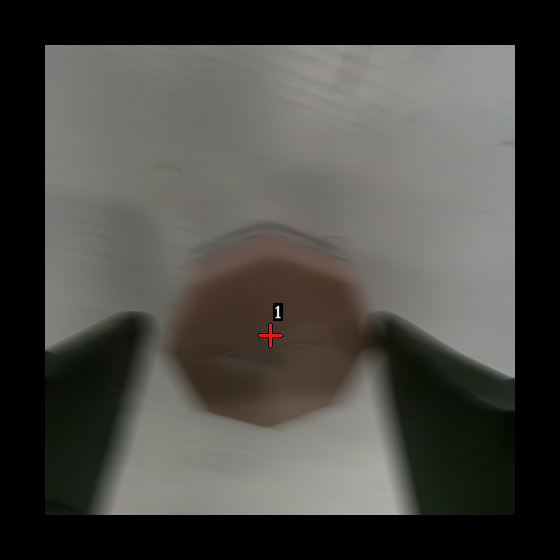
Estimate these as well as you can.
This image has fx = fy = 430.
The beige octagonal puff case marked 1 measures 6 cm across.
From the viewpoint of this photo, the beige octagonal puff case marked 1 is 13 cm away.
